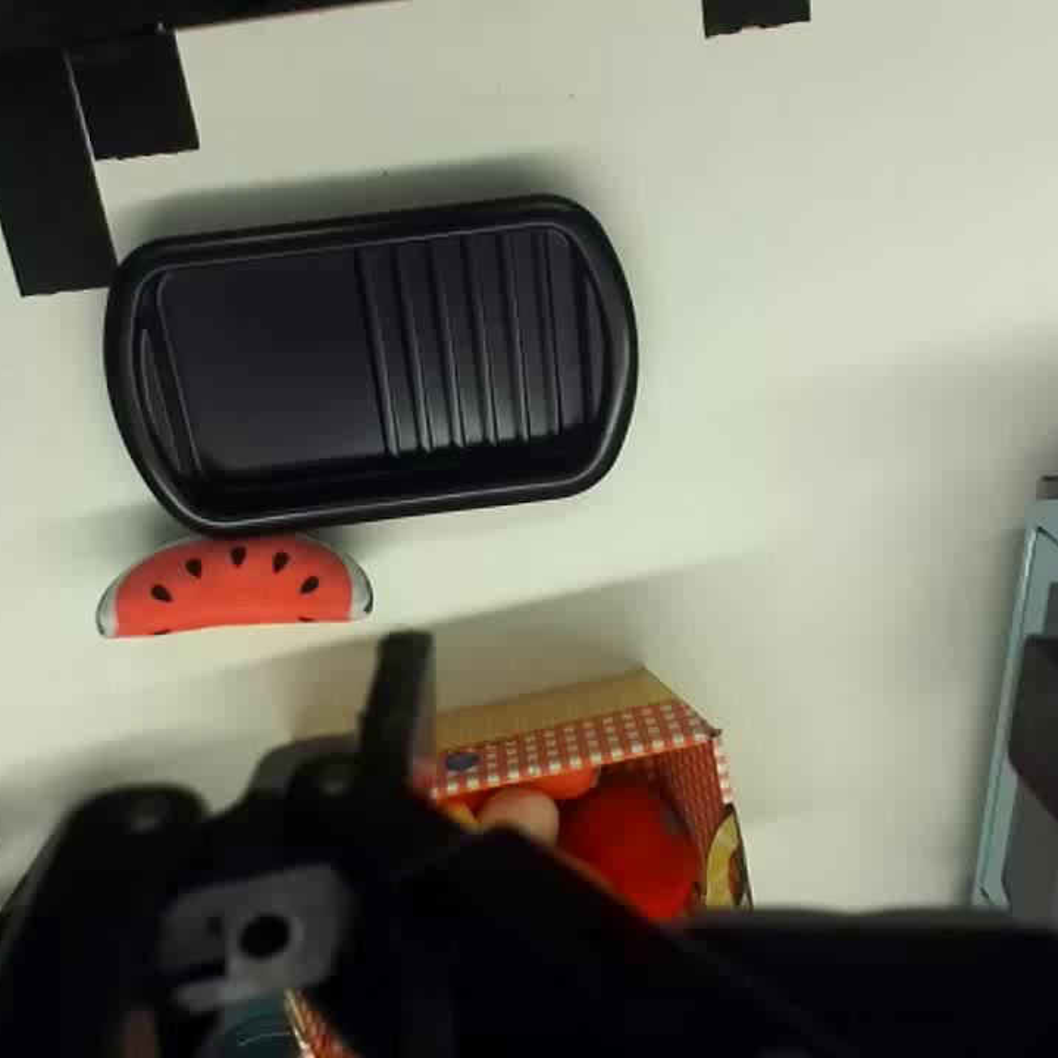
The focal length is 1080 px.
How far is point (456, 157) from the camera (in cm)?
52.0
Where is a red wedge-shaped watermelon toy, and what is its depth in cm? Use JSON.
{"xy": [234, 589], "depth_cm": 54.4}
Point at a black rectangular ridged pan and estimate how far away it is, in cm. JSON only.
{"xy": [259, 368], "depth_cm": 55.1}
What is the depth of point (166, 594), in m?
0.538
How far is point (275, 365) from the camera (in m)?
0.551
